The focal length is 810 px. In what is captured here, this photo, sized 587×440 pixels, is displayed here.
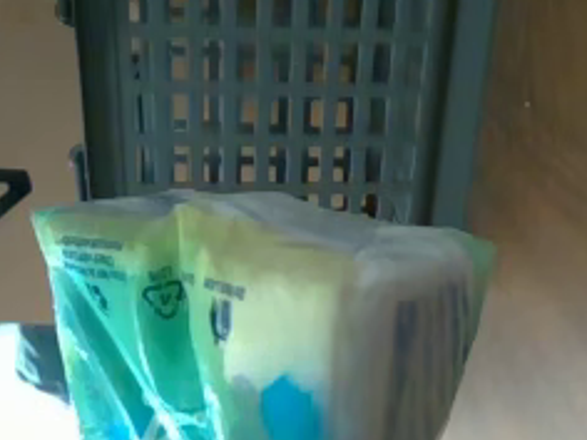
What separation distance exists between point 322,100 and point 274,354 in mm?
487

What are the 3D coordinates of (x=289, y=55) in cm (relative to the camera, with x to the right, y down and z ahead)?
(-0.2, -10.8, 54.3)

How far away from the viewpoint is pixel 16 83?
0.94 m

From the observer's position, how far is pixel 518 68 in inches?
19.91

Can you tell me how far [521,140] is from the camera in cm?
49.5

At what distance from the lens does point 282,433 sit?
0.254 ft

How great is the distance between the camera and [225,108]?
1.803 ft

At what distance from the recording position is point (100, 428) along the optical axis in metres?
0.11

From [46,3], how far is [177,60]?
456 mm

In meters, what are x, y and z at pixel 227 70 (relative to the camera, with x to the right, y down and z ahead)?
(-0.043, -0.097, 0.540)

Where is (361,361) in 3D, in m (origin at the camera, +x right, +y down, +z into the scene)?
(0.007, 0.014, 0.076)

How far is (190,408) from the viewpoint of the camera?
0.322 feet

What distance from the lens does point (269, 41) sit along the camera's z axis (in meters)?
0.54

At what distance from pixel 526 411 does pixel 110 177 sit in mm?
308

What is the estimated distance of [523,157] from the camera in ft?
1.60
